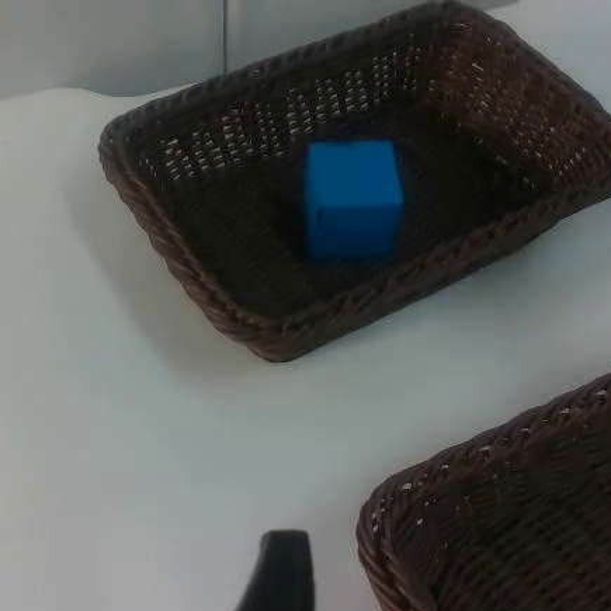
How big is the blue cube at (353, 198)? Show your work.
Actual size: about 6.9 cm
Opposite edges: (353, 142), (353, 259)
Apparent size = 259 - 142 = 117 px
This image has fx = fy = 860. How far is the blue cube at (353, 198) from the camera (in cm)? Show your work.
Depth = focal length * actual size / apparent size = 860 * 6.9 / 117 = 50.7 cm
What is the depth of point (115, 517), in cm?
45.1
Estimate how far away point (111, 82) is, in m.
0.656
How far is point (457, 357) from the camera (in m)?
0.515
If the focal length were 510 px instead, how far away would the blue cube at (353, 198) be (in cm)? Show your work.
Depth = focal length * actual size / apparent size = 510 * 6.9 / 117 = 30.1 cm
